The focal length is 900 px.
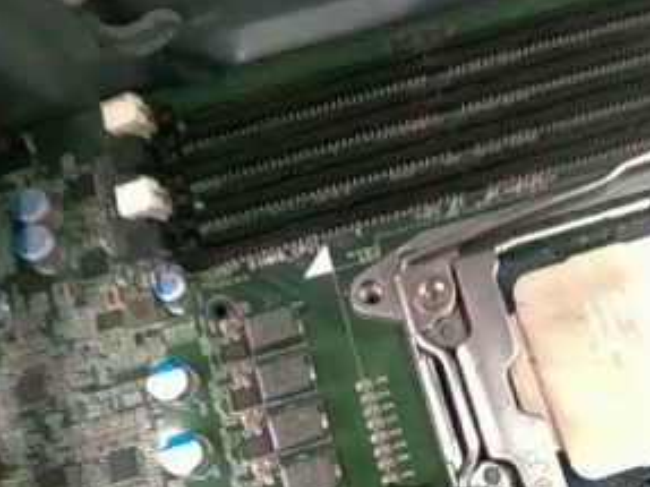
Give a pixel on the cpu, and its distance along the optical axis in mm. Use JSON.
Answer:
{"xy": [637, 345], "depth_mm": 178}

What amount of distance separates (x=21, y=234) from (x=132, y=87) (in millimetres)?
43

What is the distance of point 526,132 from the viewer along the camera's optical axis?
0.202 meters

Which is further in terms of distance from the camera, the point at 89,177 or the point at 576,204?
the point at 89,177

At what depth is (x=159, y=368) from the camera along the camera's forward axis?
19.0 cm

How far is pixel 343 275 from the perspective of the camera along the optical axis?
19.9cm

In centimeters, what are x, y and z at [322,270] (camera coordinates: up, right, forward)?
(-0.6, 0.0, 20.0)

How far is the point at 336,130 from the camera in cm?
20.6

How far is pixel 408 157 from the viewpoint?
20.3cm

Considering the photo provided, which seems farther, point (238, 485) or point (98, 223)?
point (98, 223)

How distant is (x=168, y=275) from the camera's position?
0.196m

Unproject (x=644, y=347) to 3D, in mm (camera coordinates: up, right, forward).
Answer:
(-21, 64, 178)

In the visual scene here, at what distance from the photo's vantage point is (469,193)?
0.200 metres

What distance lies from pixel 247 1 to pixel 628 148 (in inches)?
3.63

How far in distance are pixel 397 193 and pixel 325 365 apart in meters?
0.041

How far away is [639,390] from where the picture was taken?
0.176 metres

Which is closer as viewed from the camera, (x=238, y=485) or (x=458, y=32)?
(x=238, y=485)

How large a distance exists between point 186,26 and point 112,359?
0.076 m

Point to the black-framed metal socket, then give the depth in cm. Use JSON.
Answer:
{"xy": [438, 309], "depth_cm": 18.9}

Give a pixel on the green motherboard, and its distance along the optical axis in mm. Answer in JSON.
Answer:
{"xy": [3, 309], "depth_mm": 206}
